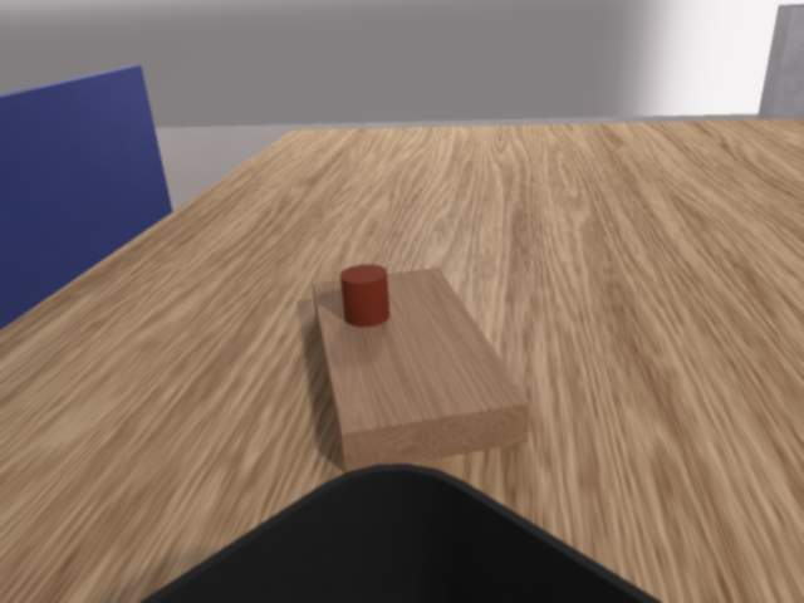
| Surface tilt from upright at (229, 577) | 0 deg |
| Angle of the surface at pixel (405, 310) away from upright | 90 deg |
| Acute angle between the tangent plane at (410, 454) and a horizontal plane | 90 deg |
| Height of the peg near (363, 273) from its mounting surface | 2.7 cm |
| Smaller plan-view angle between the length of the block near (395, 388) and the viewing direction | 10 deg |
